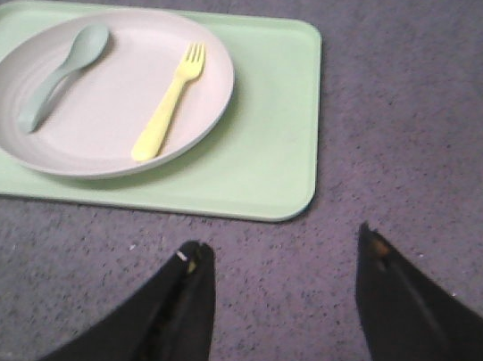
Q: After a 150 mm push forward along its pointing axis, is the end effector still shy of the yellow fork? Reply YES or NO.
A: YES
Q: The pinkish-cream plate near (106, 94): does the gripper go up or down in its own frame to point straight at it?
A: To aim directly at the pinkish-cream plate near (106, 94), the end effector must shift, in its own frame, down.
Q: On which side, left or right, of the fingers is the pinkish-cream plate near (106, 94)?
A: Horizontally, the pinkish-cream plate is offset from the gripper to the left.
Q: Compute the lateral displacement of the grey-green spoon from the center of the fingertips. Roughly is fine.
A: For the fingers to line up with the grey-green spoon, the hand should shift 210 mm left.
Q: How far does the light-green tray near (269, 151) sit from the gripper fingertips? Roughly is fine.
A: The gap between the jaw tips and the light-green tray is about 278 mm.
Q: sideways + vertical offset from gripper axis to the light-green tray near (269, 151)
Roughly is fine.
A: To center the light-green tray near (269, 151) on the tool axis, the gripper moves 9 mm left and 69 mm down.
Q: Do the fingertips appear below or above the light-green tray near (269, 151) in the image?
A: In the image, the fingertips are below the light-green tray near (269, 151).
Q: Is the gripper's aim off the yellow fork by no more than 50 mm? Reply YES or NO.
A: NO
